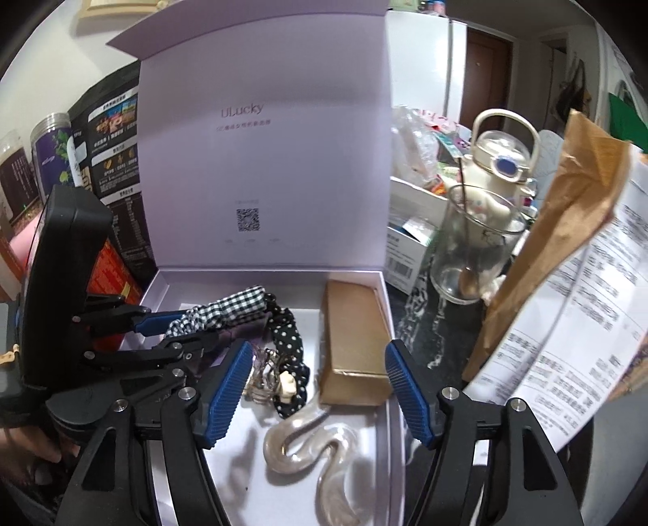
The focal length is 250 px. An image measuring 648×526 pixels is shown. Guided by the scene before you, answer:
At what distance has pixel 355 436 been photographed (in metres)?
0.136

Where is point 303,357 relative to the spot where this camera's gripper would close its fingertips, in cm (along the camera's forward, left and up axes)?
(6.7, 1.4, -3.0)

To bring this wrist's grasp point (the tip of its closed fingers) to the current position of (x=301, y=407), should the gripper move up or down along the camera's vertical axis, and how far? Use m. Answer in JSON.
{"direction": "down", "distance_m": 0.061}

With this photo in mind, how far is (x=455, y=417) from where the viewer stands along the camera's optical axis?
61 millimetres

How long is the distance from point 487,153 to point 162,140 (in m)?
0.339

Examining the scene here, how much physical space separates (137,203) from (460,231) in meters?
0.317

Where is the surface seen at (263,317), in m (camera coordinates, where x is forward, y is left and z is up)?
(0.190, 0.044, -0.032)

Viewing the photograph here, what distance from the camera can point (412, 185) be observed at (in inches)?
8.22

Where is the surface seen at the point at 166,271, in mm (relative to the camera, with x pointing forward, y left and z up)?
(215, 152, 5)

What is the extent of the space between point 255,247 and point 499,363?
0.663ft

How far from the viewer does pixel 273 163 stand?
6.70 inches

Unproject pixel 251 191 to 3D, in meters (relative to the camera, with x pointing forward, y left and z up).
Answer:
(0.180, 0.052, 0.066)

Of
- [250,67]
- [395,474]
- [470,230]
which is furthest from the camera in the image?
[470,230]

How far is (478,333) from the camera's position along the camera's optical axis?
219 millimetres

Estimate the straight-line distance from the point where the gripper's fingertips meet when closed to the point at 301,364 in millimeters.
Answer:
69

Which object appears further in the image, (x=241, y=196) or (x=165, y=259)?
(x=165, y=259)

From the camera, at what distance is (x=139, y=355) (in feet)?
0.359

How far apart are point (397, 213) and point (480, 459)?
238mm

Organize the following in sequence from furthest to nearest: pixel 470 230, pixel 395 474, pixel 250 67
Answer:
pixel 470 230
pixel 250 67
pixel 395 474

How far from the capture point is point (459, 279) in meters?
0.242

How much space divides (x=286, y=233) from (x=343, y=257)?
0.162 feet

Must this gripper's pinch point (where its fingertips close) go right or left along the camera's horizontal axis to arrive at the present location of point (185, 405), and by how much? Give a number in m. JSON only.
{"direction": "left", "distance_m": 0.045}

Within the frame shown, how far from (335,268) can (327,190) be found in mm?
66

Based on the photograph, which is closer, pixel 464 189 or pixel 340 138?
pixel 340 138

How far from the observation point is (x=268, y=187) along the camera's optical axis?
7.02 inches

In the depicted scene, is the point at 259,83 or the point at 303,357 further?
the point at 303,357

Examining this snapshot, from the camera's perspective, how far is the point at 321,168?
0.170m
